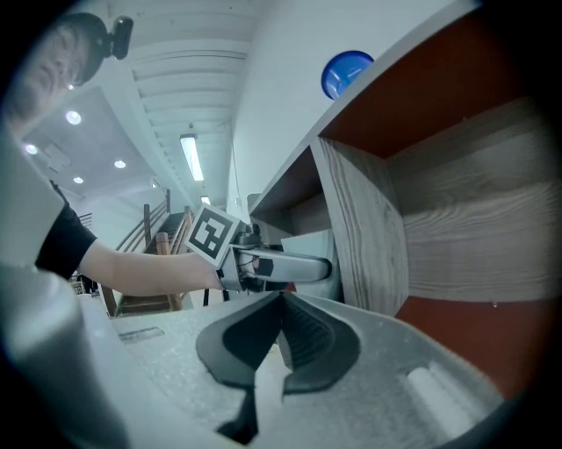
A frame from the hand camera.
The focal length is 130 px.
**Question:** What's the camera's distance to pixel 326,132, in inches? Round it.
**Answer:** In this image, the depth of pixel 326,132 is roughly 4in.

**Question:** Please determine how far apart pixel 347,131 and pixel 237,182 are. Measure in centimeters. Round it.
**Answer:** The direct distance between pixel 347,131 and pixel 237,182 works out to 148cm.

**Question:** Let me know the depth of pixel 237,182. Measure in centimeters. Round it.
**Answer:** Measured from the camera, pixel 237,182 is 141cm away.

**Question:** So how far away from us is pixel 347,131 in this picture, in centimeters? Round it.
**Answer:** The camera sees pixel 347,131 at a depth of 9cm.

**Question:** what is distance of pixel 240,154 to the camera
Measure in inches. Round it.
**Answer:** Pixel 240,154 appears at a camera distance of 45in.

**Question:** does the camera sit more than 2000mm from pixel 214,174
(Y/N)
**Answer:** Y.

